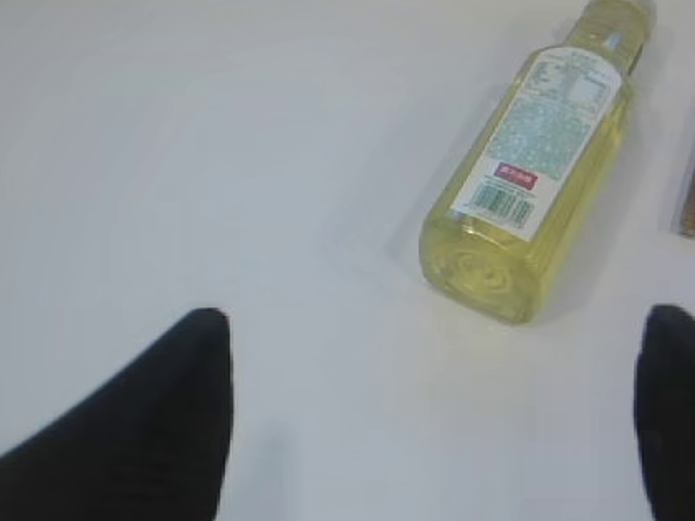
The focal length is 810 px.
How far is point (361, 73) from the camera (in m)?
0.483
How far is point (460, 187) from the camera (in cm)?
36.0
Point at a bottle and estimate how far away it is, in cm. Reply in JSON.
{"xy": [502, 225], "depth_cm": 34.5}
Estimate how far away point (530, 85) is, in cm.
39.7
